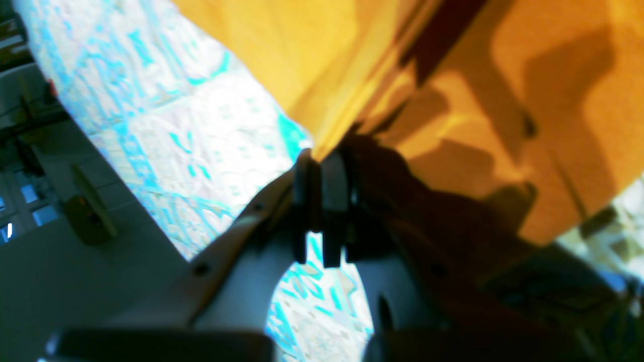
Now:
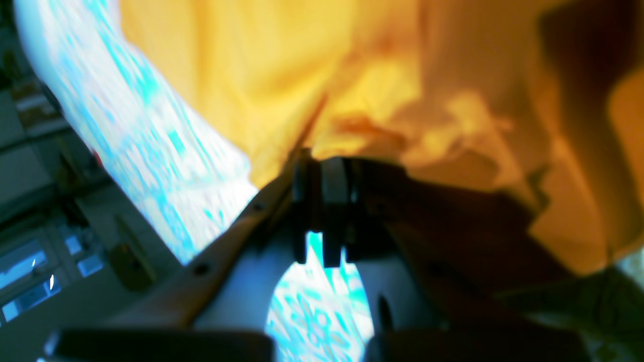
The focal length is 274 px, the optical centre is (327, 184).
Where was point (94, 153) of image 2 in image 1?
[50, 81]
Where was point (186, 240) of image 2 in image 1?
[149, 176]
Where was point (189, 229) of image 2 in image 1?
[152, 162]
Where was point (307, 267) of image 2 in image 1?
hidden
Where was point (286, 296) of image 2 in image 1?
hidden
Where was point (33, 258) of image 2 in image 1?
out of view
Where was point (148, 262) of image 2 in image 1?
[108, 216]
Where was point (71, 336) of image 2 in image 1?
on the gripper
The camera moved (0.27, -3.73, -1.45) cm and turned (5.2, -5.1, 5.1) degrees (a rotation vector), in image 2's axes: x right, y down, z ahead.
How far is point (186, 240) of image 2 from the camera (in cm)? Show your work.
In image 1: (149, 176)
Lens distortion: small
With the camera's turn undone = (149, 176) rotated by (-5.2, 5.1, -5.1) degrees = (182, 215)
Shift in y = 215 - 240 = -25 px
Pixels from centre = 215 - 184 = 31 px
Depth = (focal length * move down - pixels from centre * move ahead) / shift = (274 * (-3.73) - 31 * (-1.45)) / (-25) = (-1022.02 - (-44.95)) / (-25) = -977.07 / (-25) = 39.1 cm
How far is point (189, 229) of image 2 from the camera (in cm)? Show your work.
In image 1: (152, 162)
Lens distortion: small
With the camera's turn undone = (152, 162) rotated by (-5.2, 5.1, -5.1) degrees = (185, 201)
Shift in y = 201 - 229 = -28 px
Pixels from centre = 201 - 184 = 17 px
Depth = (focal length * move down - pixels from centre * move ahead) / shift = (274 * (-3.73) - 17 * (-1.45)) / (-28) = (-1022.02 - (-24.65)) / (-28) = -997.37 / (-28) = 35.6 cm
